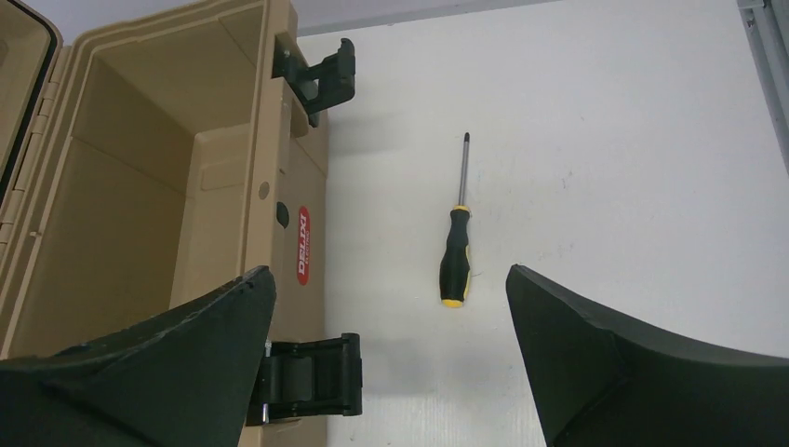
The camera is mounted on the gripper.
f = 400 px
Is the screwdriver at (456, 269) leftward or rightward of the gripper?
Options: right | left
right
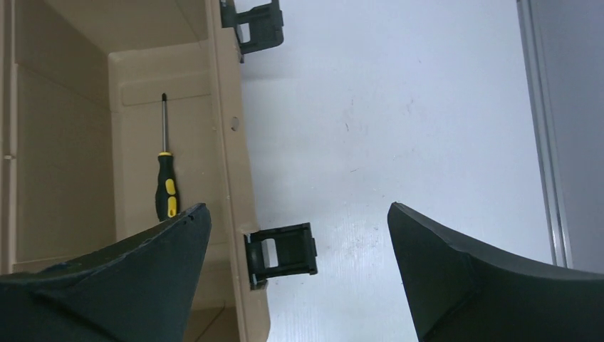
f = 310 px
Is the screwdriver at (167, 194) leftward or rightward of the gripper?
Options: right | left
left
